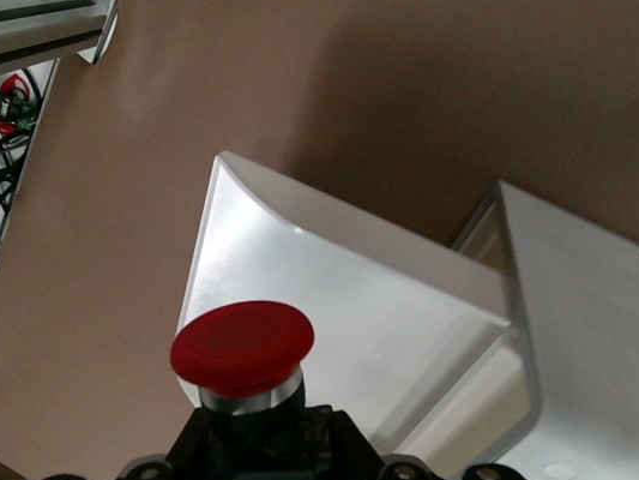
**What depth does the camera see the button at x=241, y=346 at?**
4.7 inches.

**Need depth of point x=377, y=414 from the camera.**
18.5 inches.

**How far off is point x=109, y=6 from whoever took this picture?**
17.5 inches.

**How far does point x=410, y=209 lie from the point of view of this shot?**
19.6 inches.

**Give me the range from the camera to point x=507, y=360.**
11.7 inches.

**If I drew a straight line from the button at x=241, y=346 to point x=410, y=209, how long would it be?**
15.7 inches.

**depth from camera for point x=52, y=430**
37.4 inches.

